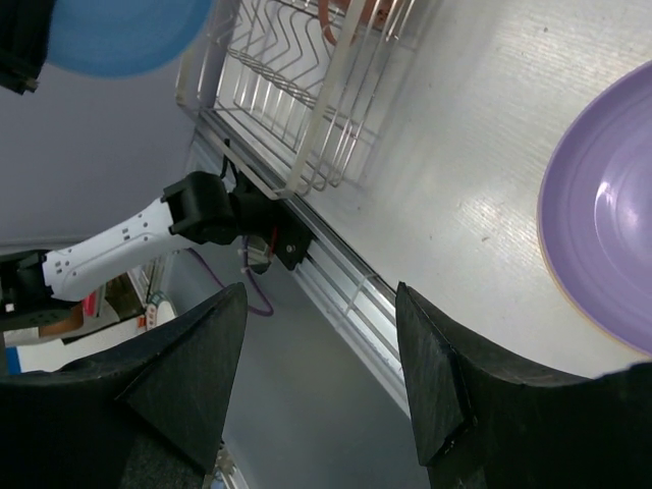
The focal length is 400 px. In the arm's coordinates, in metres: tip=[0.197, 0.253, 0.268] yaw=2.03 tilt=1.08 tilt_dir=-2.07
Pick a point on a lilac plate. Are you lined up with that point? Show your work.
Lilac plate: at (596, 188)
Spot straight below the gripper: (548, 253)
Offset right in the picture ≈ 0.027 m
Offset up in the picture ≈ 0.048 m
Picture right, in the arm's axes = (cos(yaw), sin(yaw)) = (cos(2.03), sin(2.03)) = (-0.443, 0.896)
Picture up, in the arm's axes = (-sin(yaw), cos(yaw)) = (-0.896, -0.443)
Move = offset right × picture right + offset up × picture up = 0.027 × (-0.443, 0.896) + 0.048 × (-0.896, -0.443) = (-0.055, 0.003) m
New position = tip + move = (0.197, 0.253) + (-0.055, 0.003) = (0.142, 0.256) m
Distance to move = √((-0.055)² + 0.003²) = 0.055 m
Lined up (within 0.02 m)? 0.055 ≥ 0.02, so no
